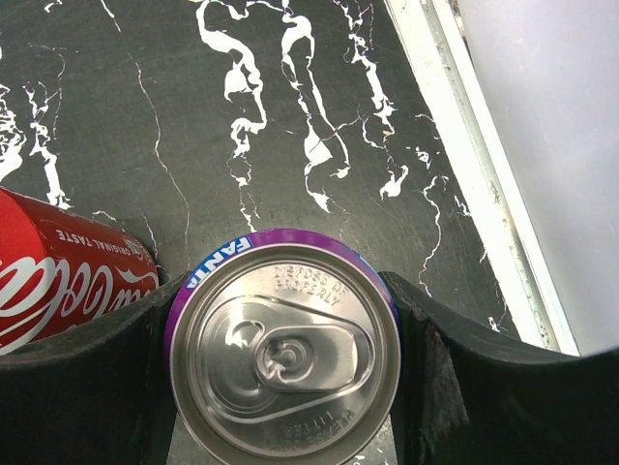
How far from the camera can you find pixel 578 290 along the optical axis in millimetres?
228

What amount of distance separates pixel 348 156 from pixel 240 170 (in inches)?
2.44

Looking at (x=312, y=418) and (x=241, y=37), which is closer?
(x=312, y=418)

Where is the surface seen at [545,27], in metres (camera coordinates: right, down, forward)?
(0.133, -0.118, 0.213)

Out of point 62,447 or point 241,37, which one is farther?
point 241,37

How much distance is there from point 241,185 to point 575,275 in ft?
0.682

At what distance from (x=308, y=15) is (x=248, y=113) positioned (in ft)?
0.238

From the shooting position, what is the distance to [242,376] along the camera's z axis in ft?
0.302

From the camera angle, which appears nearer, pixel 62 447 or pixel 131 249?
pixel 62 447

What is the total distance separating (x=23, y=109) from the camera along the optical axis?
0.696ft

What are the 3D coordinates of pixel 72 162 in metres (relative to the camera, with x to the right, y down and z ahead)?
(-0.132, -0.041, 0.209)

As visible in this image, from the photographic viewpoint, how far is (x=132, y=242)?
7.16 inches

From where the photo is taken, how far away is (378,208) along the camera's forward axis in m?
0.214

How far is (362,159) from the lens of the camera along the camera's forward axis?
0.218m

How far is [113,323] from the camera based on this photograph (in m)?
0.090

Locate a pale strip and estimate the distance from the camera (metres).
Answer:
(464, 145), 0.230 metres

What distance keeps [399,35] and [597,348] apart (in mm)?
220

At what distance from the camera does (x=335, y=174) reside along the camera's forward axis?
0.216 m
